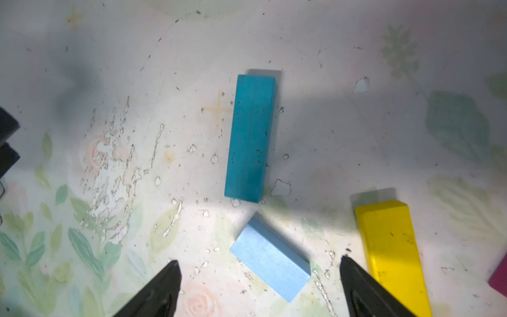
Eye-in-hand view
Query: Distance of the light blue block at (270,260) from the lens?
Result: It's 6 inches away.
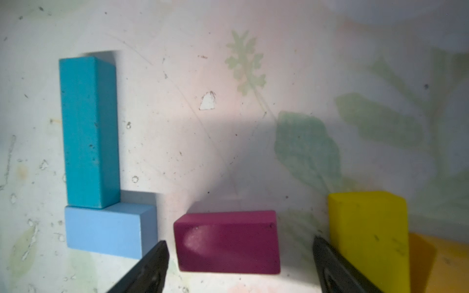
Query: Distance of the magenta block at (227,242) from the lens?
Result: It's 4 inches away.
